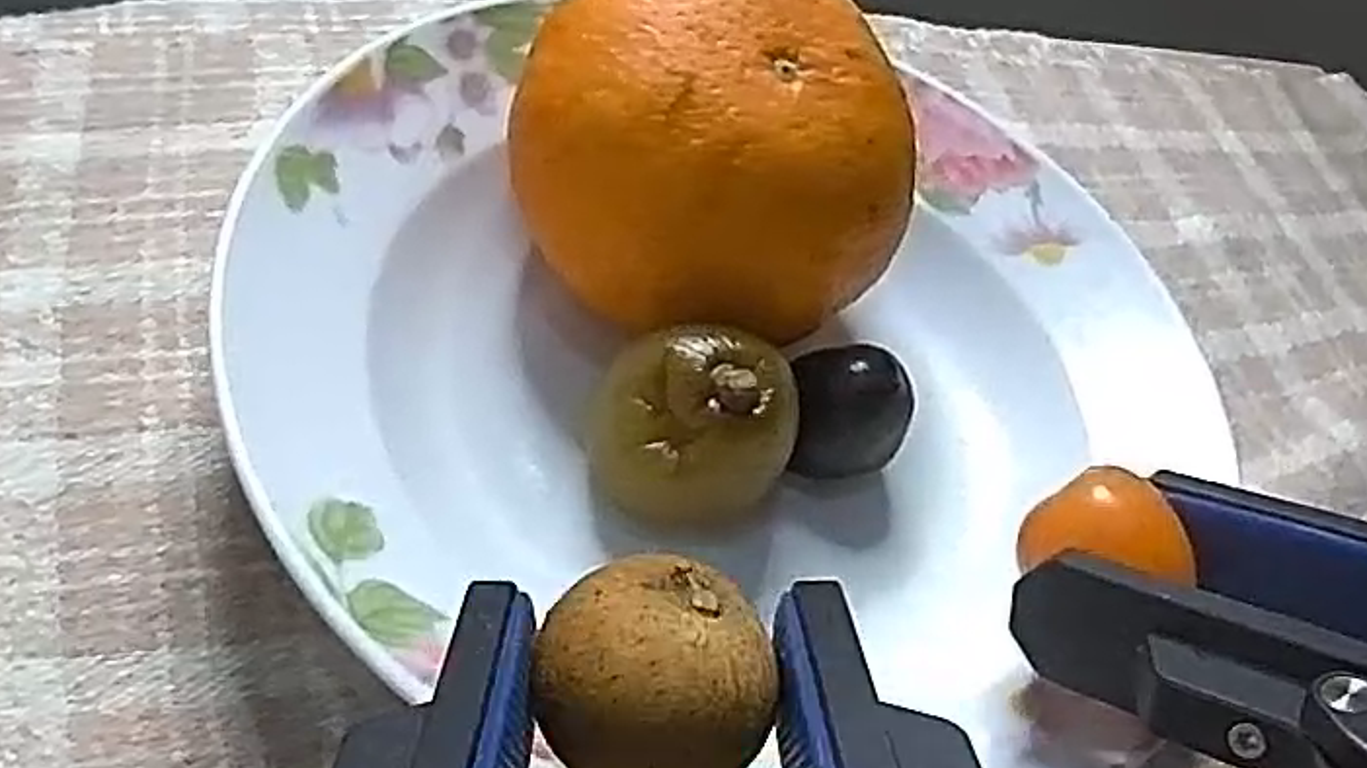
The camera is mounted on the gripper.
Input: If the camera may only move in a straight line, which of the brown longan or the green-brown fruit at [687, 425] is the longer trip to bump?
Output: the green-brown fruit
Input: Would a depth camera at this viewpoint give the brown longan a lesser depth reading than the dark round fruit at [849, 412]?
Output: yes
